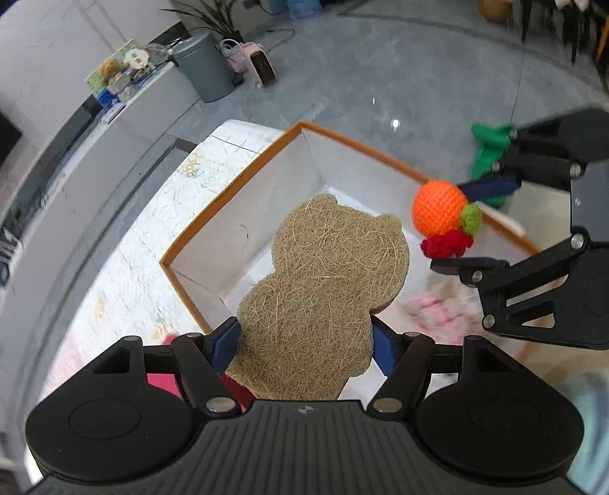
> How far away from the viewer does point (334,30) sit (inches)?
57.3 in
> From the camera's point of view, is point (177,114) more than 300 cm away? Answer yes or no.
No
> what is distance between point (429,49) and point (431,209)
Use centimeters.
154.9 cm
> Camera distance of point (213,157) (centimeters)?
48.0 cm
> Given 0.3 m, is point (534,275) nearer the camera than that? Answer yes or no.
Yes
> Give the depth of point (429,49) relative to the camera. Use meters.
1.125 m
